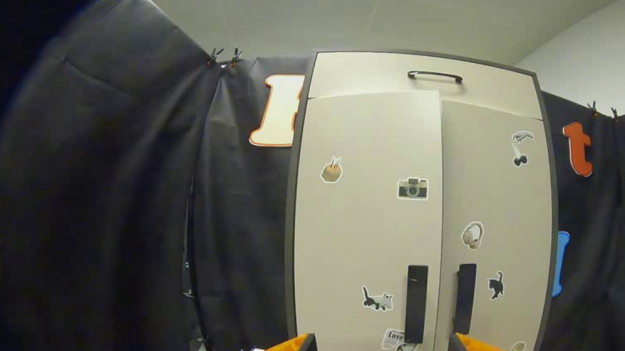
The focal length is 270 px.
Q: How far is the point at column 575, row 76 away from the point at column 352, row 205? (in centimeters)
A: Approximately 213.6 centimeters
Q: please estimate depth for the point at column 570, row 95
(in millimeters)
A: Approximately 1221 millimeters
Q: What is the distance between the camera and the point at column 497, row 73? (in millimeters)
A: Approximately 468 millimeters
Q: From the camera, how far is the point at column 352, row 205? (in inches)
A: Approximately 17.4 inches
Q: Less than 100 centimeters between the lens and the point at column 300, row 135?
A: Yes
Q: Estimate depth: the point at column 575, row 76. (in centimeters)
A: Approximately 113.3 centimeters
